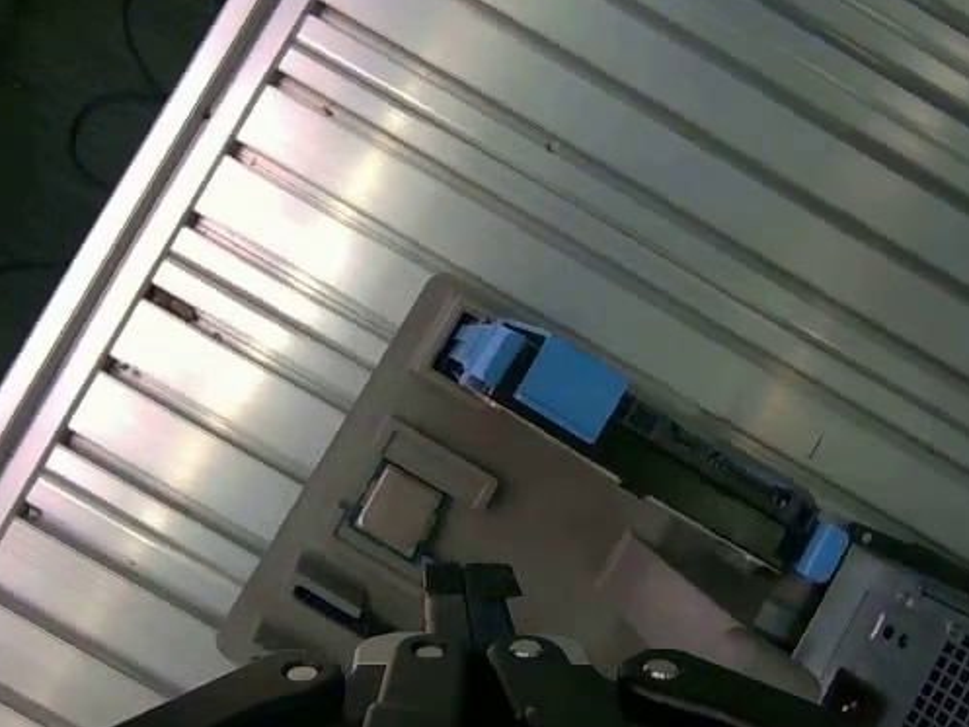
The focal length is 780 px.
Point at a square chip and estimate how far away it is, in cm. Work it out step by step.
Position in the image: (402, 507)
Endpoints: (366, 492), (430, 529)
Size in the image = sqrt((430 - 366)**2 + (529 - 492)**2) = 74 px
True size ~ 3.4 cm
Distance from the camera = focal length * true size / size in the image = 780 * 3.4 / 74 = 35.8 cm
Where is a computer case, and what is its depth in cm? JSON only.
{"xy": [948, 663], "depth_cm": 30.2}
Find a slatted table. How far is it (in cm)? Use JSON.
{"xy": [636, 76], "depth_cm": 37.9}
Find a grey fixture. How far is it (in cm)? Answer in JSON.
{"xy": [558, 507], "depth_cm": 36.4}
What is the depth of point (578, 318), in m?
0.375
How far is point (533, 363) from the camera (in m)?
0.215
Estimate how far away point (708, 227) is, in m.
0.379
